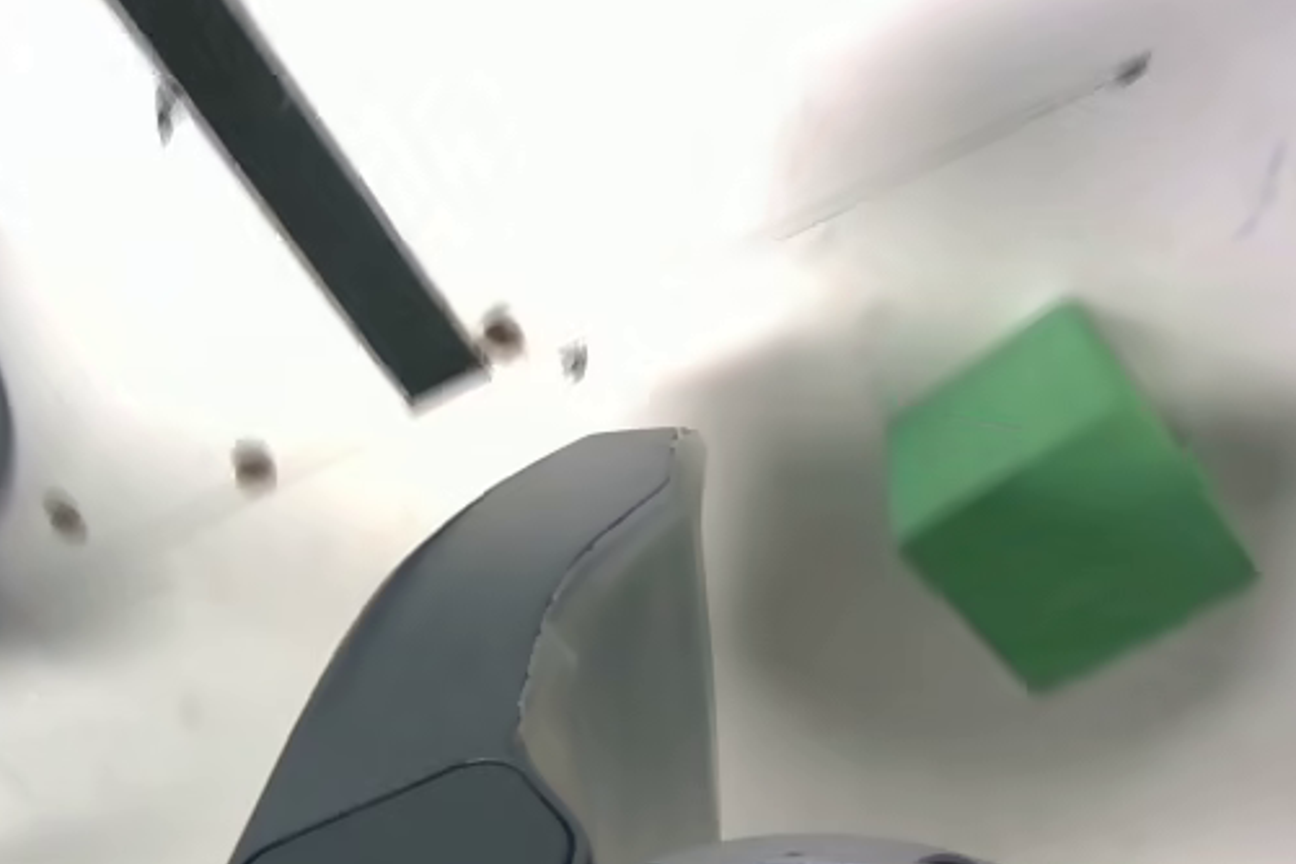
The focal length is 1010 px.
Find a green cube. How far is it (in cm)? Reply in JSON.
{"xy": [1056, 516], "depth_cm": 14.7}
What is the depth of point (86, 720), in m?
0.260
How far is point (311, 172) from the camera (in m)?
0.172
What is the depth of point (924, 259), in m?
0.169
